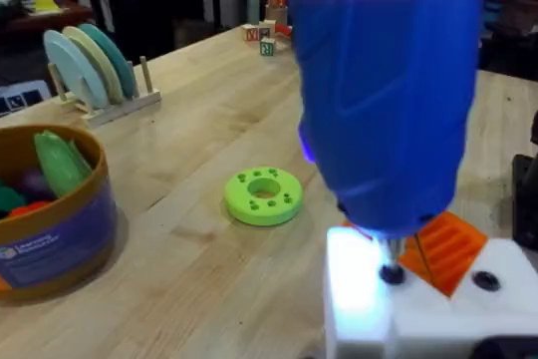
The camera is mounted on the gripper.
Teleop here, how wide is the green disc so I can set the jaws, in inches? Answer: Close to 3.4 inches.
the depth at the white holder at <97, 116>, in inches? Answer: It's about 20.6 inches away.
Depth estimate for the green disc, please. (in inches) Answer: Estimated at 17.0 inches.
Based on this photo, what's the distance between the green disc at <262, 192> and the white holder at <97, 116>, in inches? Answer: They're about 11.4 inches apart.
